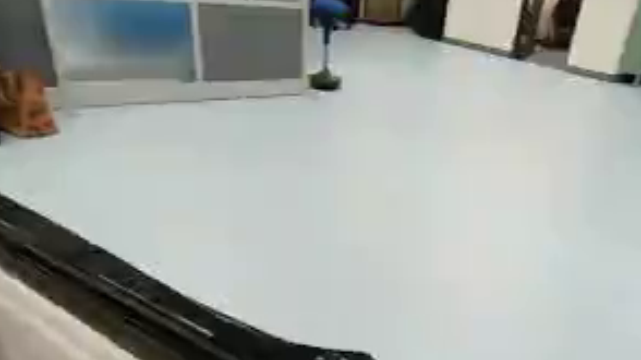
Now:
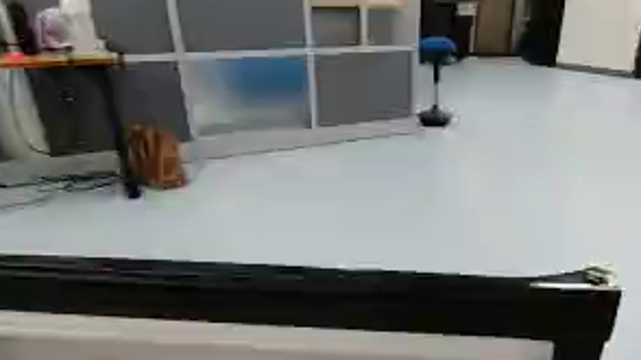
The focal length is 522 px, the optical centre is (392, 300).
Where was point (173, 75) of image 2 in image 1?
[35, 11]
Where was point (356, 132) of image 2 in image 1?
[242, 89]
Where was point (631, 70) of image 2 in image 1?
[510, 51]
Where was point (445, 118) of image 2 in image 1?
[335, 82]
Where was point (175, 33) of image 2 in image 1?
out of view
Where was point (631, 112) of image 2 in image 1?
[506, 89]
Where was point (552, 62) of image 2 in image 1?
[439, 36]
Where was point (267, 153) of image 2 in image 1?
[146, 106]
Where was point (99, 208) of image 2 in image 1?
out of view
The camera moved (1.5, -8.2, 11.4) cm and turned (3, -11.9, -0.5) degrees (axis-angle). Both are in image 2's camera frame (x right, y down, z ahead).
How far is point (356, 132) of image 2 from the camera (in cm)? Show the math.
In image 1: (242, 89)
Lens distortion: small
With the camera's turn undone = (242, 89) rotated by (-3, 11.9, 0.5) degrees = (358, 126)
Parallax in y = 126 - 132 = -6 px, too small to triangulate
Depth: about 415.7 cm
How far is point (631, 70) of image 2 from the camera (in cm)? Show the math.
In image 1: (510, 51)
Lens distortion: small
With the camera's turn undone = (510, 51) rotated by (-3, 11.9, 0.5) degrees = (629, 69)
Parallax in x = 629 - 631 = -2 px, too small to triangulate
Depth: about 728.8 cm
